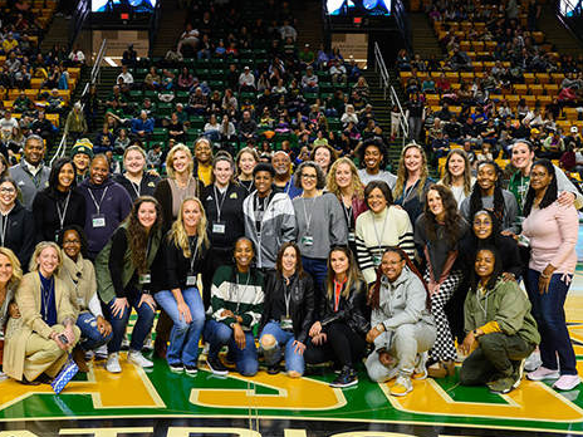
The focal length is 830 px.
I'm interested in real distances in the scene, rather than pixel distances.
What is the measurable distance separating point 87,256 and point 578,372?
403cm

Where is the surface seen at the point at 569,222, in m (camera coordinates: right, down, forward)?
(1.98, 0.03, 6.04)

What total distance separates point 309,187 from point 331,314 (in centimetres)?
103

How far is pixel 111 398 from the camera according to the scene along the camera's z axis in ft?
18.3

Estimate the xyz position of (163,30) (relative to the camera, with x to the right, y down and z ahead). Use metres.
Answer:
(-3.69, -5.42, 23.77)

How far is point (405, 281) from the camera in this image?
624 centimetres

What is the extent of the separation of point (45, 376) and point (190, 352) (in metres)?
1.09

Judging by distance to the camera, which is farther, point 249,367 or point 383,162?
point 383,162

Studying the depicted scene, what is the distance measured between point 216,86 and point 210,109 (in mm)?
2414

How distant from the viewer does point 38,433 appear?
15.9ft

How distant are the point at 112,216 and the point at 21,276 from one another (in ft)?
3.15

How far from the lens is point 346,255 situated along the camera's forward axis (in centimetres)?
623

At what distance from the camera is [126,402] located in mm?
5485

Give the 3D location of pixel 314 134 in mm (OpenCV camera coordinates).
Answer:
(466, -1705, 16998)

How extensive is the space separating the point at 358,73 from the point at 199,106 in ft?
14.3

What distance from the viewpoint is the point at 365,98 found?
19.0 meters

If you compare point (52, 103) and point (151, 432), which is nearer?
point (151, 432)

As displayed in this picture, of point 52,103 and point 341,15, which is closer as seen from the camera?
point 52,103

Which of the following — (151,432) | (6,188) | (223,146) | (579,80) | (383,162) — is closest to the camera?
(151,432)

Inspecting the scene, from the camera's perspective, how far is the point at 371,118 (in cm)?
1787

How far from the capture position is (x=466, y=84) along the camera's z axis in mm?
20167

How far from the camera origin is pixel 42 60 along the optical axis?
20419 mm

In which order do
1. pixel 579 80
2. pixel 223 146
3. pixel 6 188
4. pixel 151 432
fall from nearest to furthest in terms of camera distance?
pixel 151 432, pixel 6 188, pixel 223 146, pixel 579 80
